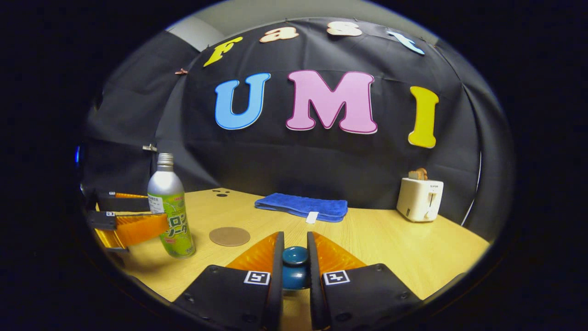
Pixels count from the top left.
Pick the farther one: the surface at 390,125 or the surface at 222,153. The surface at 222,153 is the farther one.
Answer this for the image: the surface at 365,168 closer to the camera than the surface at 207,185? Reply YES or NO. YES
Find the distance between the surface at 339,74 and the camera. Roughly 0.492 metres from the viewpoint.
What depth does the camera see the surface at 333,147 at? About 0.585 metres from the camera.
distance camera the surface at 247,209 0.515 metres from the camera.
